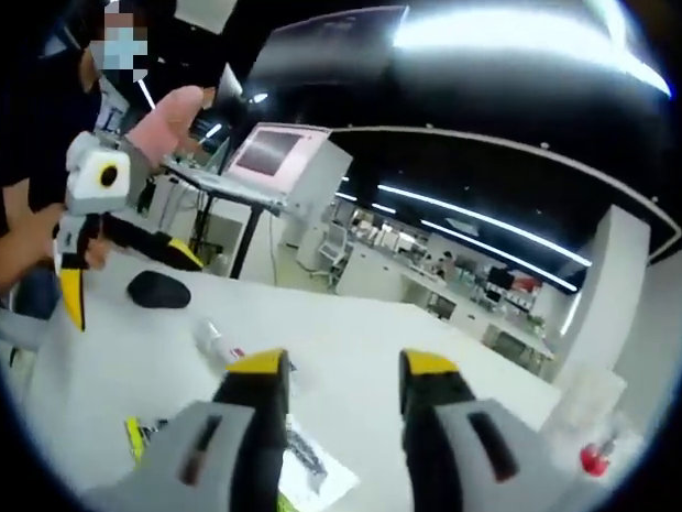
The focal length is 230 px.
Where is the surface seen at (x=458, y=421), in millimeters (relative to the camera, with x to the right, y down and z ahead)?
(34, 49, 49)

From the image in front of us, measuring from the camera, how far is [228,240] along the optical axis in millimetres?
1942

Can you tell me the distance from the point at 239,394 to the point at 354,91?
3.422 metres

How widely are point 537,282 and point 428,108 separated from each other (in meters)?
4.118

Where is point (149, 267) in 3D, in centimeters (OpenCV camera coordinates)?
(-33.7, 2.1, 30.2)

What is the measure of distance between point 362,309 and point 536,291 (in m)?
5.010

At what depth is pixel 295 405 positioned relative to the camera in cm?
20.9

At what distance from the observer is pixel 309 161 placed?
566mm

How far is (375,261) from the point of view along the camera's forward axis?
2876 mm

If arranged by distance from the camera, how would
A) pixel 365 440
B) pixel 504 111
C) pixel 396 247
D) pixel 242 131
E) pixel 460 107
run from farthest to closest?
pixel 396 247, pixel 460 107, pixel 504 111, pixel 242 131, pixel 365 440

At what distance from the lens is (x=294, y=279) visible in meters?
3.149

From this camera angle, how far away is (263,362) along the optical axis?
87 mm

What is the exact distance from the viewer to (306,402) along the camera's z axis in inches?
8.69

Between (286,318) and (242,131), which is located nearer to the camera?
(286,318)

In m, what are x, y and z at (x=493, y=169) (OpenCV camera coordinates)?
(2.194, -1.244, 2.630)

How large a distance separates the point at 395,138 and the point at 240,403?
407.4 centimetres

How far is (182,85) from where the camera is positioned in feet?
8.795

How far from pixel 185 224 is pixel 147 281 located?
4.992 feet

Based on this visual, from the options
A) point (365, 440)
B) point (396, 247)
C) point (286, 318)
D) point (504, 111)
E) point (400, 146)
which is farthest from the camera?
point (396, 247)

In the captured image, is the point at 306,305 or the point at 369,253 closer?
the point at 306,305

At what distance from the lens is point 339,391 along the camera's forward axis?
26.5 cm

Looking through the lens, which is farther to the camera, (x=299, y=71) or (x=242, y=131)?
(x=242, y=131)

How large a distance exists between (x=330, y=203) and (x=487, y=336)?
407.7 cm
